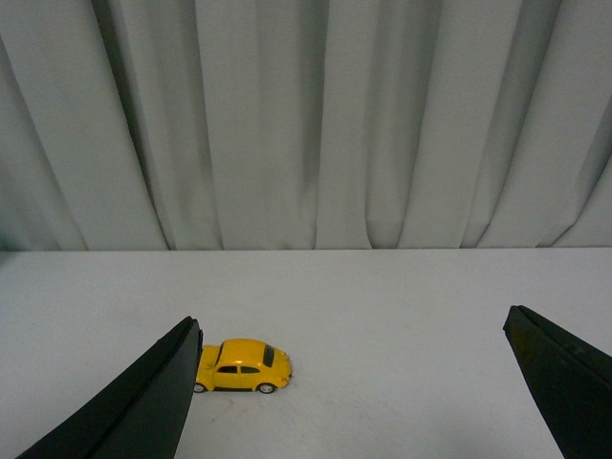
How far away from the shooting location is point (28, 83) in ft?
1.437

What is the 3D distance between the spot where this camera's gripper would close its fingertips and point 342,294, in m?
0.417

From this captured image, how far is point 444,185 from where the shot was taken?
50.3 centimetres

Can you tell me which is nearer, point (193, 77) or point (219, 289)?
point (193, 77)

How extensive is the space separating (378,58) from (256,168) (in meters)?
0.198

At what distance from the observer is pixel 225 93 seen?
17.24 inches

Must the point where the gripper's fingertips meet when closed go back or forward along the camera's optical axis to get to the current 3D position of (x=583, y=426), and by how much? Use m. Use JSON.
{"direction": "back", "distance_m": 0.024}

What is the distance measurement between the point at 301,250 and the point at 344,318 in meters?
0.164

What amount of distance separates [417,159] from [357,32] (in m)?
0.172

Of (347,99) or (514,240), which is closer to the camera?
(347,99)

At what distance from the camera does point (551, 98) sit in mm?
435

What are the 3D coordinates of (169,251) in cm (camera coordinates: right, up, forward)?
(-21.6, -2.8, 60.1)

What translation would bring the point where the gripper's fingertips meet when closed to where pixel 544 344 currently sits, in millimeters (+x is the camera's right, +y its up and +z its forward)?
(46, -2, -15)

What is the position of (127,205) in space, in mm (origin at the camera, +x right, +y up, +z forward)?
(-257, 42, 544)

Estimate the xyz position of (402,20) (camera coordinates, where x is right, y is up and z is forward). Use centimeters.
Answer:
(10.4, 23.4, 41.3)

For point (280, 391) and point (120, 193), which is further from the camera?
point (120, 193)

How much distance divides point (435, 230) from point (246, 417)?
0.369m

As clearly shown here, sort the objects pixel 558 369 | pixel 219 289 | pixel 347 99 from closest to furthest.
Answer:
pixel 558 369 < pixel 347 99 < pixel 219 289

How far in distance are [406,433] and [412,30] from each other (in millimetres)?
416

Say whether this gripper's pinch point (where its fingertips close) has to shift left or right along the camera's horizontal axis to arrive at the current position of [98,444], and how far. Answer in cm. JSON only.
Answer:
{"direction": "left", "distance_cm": 4.1}

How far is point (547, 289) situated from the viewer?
515 mm

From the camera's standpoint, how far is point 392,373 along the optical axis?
0.400m

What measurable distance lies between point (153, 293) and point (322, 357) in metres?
0.251

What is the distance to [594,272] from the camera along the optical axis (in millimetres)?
549

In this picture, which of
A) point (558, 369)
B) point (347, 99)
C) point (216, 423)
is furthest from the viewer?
point (347, 99)

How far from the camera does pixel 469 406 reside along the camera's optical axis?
0.364 m

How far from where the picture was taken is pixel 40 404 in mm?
372
